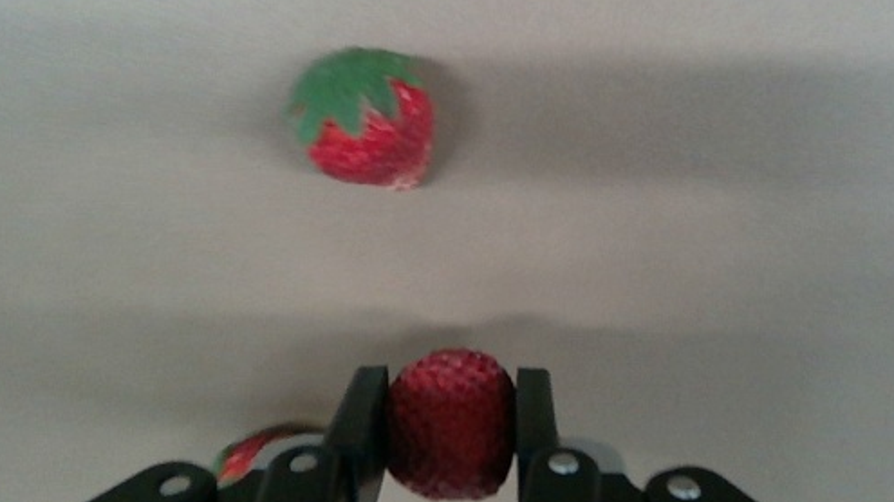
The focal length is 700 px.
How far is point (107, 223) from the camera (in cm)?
17.7
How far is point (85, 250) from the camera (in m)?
0.18
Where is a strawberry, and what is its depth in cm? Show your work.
Location: (450, 410)
Endpoints: (450, 349), (450, 497)
Size in the image = 497 - 349 = 148 px
Physical size ~ 3.0 cm
Depth = focal length * physical size / size in the image = 700 * 3.0 / 148 = 14.2 cm
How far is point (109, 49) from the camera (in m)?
0.17
